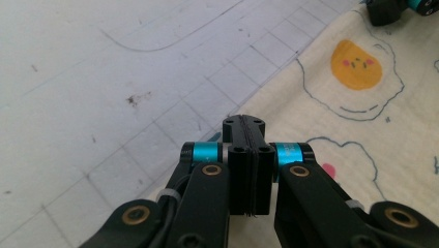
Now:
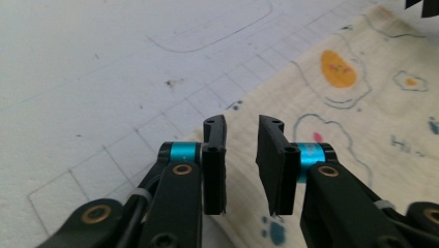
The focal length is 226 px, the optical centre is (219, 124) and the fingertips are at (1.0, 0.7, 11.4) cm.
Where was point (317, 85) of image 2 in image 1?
[326, 92]
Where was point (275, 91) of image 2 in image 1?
[275, 101]
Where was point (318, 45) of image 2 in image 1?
[329, 30]
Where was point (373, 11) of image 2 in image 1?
out of view
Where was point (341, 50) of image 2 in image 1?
[359, 35]
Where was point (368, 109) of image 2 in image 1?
[399, 116]
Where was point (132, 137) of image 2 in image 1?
[81, 188]
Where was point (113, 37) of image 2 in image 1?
[57, 37]
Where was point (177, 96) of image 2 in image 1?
[143, 119]
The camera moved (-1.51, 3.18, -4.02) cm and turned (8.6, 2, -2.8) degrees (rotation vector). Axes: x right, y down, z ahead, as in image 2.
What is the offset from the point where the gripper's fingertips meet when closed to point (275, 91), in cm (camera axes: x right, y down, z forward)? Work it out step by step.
In image 1: (275, 101)
Lens distortion: small
Without the rotation = (275, 101) rotated by (-8.6, -2, 2.8) degrees = (267, 138)
Parallax in y = 138 − 91 = 47 px
Pixels from centre = 138 − 124 = 14 px
Depth = (focal length × move down − pixels from centre × move ahead) ÷ parallax = (226 × 3.18 − 14 × (-4.02)) ÷ 47 = (718.68 − (-56.28)) ÷ 47 = 774.96 ÷ 47 = 16.5 cm
Right of the camera = (x − centre x) × depth ÷ focal length = (275 − 219) × 16.5 ÷ 226 = 4.1 cm
Down from the camera = (y − centre y) × depth ÷ focal length = (91 − 124) × 16.5 ÷ 226 = -2.4 cm
Offset = (right, down, depth) − fingertips = (4.1, -2.4, 16.5) − (1.0, 0.7, 11.4) = (3.1, -3.1, 5.1) cm
Between the fingers? no
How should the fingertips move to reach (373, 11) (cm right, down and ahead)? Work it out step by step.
In image 1: out of view, so can't triangulate
Depth ≈ 25.8 cm
Right of the camera ≈ 17.8 cm
Down from the camera ≈ -13.0 cm
Offset = (right, down, depth) − fingertips = (17.8, -13.0, 25.8) − (1.0, 0.7, 11.4) = (16.8, -13.7, 14.4) cm
Between the fingers? no
